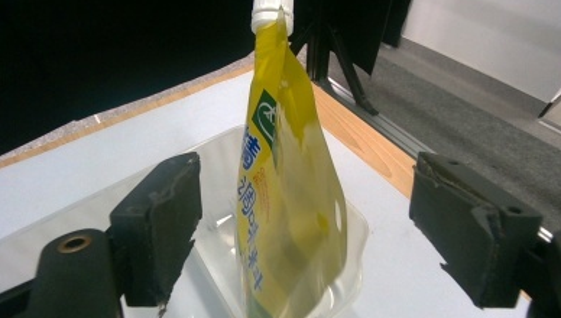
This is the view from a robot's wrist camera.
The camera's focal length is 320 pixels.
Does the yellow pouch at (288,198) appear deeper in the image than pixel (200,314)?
no
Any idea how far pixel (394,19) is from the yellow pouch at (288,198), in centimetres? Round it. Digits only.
180
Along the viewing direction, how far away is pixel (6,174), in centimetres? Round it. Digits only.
35
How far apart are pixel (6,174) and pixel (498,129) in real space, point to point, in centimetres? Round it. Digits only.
156
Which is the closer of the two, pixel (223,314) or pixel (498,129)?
pixel (223,314)
